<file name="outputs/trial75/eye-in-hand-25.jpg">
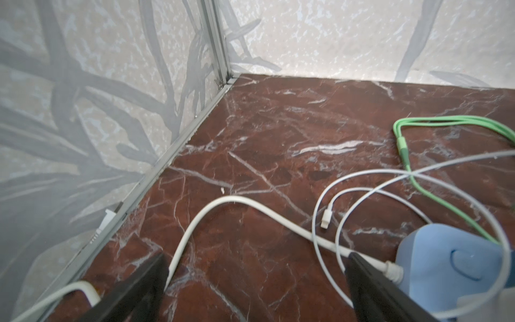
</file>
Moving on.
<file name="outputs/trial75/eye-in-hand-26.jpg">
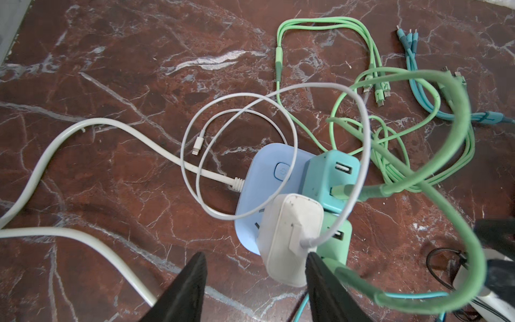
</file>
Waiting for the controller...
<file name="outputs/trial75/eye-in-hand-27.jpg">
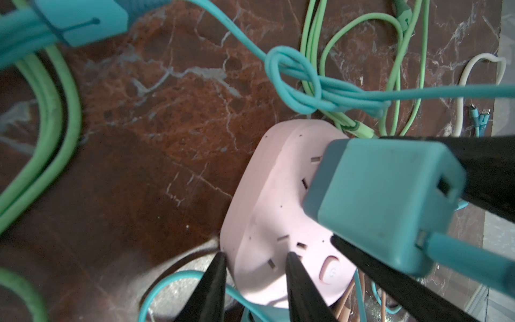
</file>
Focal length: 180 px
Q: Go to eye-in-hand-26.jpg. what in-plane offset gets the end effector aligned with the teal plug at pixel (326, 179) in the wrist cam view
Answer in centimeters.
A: right: 5.0, up: 2.1
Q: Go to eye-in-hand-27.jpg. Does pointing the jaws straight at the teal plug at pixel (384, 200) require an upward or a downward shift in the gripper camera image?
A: up
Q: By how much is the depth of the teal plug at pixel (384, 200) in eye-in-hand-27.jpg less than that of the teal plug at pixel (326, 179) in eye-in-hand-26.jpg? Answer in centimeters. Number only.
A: 6.5
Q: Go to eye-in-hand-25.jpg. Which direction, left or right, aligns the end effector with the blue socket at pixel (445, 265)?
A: right
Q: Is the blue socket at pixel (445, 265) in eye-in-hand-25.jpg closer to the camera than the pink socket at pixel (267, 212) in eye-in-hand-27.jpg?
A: No.
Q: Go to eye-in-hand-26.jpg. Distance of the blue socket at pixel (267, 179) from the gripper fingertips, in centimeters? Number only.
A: 8.0
